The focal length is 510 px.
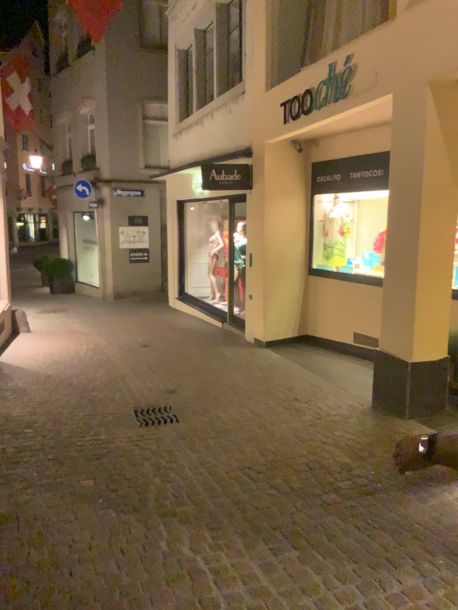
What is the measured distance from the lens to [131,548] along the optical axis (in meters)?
2.58

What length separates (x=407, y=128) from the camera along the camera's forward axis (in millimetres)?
4090

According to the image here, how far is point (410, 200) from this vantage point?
4105mm

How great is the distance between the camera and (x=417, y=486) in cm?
316

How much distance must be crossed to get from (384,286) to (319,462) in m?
1.73

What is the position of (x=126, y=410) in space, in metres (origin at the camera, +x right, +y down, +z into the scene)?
(-0.94, 1.03, 4.73)

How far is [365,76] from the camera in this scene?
452 cm

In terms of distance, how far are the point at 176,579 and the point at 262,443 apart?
164cm

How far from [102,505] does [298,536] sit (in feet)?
3.75

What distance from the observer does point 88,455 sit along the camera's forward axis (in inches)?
146

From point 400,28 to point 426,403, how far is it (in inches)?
121

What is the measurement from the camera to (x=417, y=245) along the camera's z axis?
4055mm

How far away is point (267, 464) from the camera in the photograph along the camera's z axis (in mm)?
3533

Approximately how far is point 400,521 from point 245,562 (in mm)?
902

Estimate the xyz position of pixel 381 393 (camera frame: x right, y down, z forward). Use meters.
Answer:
(1.36, 0.84, 4.52)

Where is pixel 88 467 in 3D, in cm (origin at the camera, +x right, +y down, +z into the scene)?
(-96, 116, 352)

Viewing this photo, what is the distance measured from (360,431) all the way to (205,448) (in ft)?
4.08

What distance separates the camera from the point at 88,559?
8.13ft
